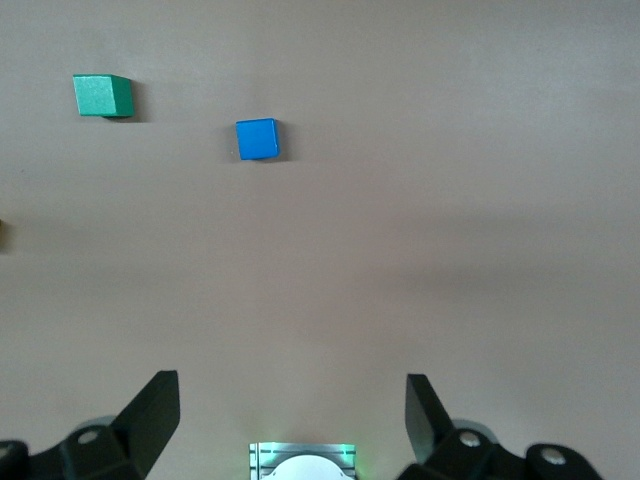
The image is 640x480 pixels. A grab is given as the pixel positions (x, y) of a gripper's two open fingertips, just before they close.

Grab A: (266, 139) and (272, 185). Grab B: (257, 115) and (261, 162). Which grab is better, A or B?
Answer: B

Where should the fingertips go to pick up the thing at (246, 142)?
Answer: [[234, 141], [287, 136]]

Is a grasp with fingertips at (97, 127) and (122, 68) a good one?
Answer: Yes

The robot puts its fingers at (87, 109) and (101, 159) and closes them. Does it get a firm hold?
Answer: No

